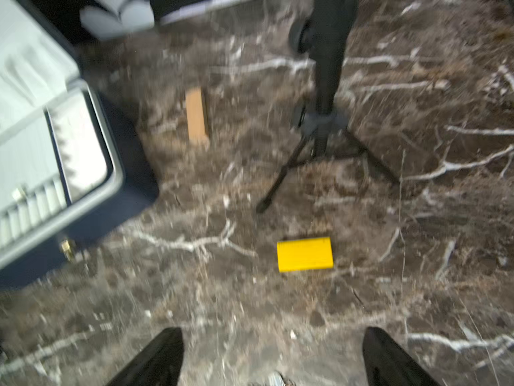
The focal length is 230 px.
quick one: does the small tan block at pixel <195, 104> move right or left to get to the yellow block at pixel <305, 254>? right
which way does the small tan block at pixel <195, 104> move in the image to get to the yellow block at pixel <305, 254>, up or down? down
